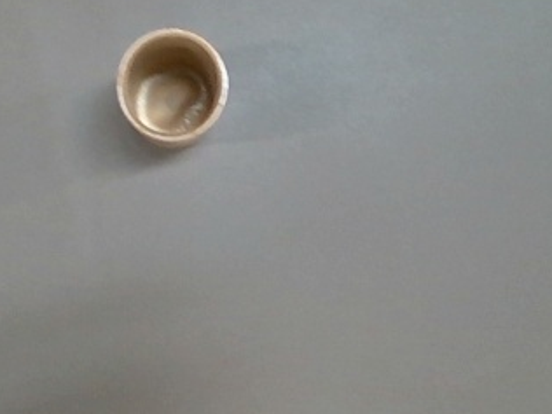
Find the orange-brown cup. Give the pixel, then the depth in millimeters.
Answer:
[175, 86], 588 millimeters

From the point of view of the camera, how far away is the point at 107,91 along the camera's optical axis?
59.6 centimetres

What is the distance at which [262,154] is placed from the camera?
0.62 metres

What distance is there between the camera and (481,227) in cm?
64.9

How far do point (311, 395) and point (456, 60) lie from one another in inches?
13.18

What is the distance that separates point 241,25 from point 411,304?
0.982ft

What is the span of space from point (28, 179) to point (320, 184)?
0.868 ft

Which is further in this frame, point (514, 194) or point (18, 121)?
point (514, 194)

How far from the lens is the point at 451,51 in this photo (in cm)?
63.6

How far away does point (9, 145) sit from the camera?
587mm

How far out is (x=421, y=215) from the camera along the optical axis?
64.1cm

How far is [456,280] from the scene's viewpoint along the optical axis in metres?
0.65

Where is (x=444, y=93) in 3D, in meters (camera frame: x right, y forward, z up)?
(0.150, 0.637, 0.102)

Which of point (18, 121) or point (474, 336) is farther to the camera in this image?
point (474, 336)

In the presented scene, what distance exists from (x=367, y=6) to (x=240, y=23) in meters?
0.12

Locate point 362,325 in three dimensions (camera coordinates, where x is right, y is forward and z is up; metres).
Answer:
(0.079, 0.640, -0.111)

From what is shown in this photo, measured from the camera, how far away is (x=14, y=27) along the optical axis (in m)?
0.58

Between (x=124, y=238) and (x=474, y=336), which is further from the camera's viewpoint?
(x=474, y=336)
